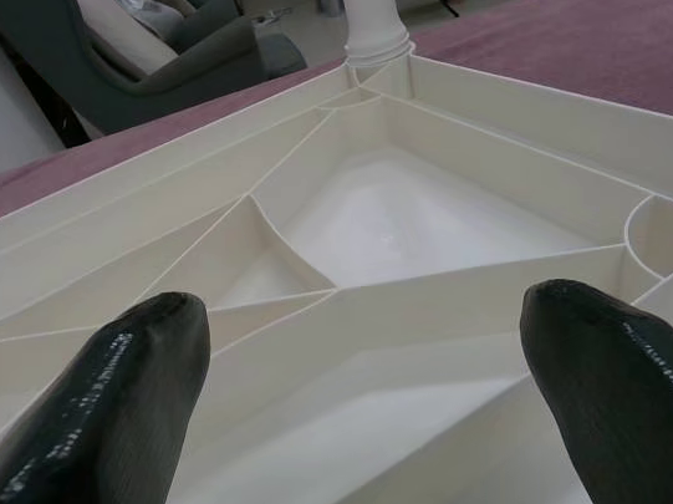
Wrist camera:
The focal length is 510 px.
**Between the point at (314, 143) and the point at (360, 317), what's the distance? Report lengths in cm.**
around 14.2 cm

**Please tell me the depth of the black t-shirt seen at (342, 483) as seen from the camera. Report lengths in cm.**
black t-shirt not visible

**How far does the point at (250, 489) sit from the point at (508, 151)? Report lengths in cm.**
around 17.6 cm

**Give me the range from the camera to the ribs seen at (421, 291). Report lengths in cm.**
around 16.9 cm

